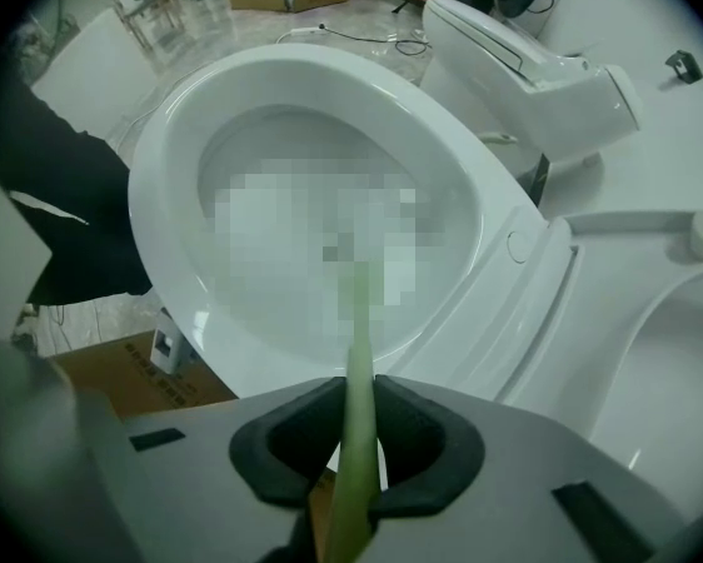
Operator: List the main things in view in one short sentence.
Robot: There are two white toilets, a green stick held in a gripper, cardboard boxes, a cable on the floor and a person's dark-clothed legs.
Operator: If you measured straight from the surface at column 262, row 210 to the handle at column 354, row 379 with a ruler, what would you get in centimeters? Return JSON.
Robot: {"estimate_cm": 29.6}
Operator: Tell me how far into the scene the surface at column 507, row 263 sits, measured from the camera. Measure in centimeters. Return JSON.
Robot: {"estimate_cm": 14.3}
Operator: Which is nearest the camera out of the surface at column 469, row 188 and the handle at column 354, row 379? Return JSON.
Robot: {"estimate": "handle at column 354, row 379"}
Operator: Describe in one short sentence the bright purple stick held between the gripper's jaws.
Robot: The stick between the jaws is light green, not purple.
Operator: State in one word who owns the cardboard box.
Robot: Unknown
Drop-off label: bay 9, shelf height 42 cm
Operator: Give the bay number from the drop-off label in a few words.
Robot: Bay 9
